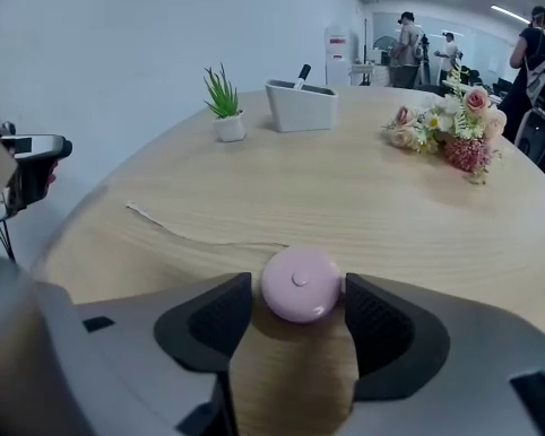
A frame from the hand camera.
Q1. Give the depth of the point at column 355, row 83 relative to the camera. Answer in centimetres.
A1. ~258.6 centimetres

Q2. So how far is the tape measure located at column 300, row 286 from the point at column 355, row 83? Answer in centimetres.
A2. ~410.4 centimetres

Q3. Camera-to-point at column 308, row 42 range? Answer in centimetres.
A3. ~115.4 centimetres

Q4. Along the viewing direction, how far away is the tape measure located at column 300, row 286? Answer in centimetres.
A4. ~10.7 centimetres

Q5. What distance separates the point at column 453, row 203 from the camera? Answer in centimetres.
A5. ~12.1 centimetres

Q6. Depth estimate for the point at column 225, row 262, please. Answer in centimetres.
A6. ~14.3 centimetres

Q7. The point at column 328, row 251 further away than the point at column 201, row 141? Yes or no?
A7. no

Q8. distance from camera to the point at column 225, row 342? Answer in centimetres.
A8. ~7.7 centimetres

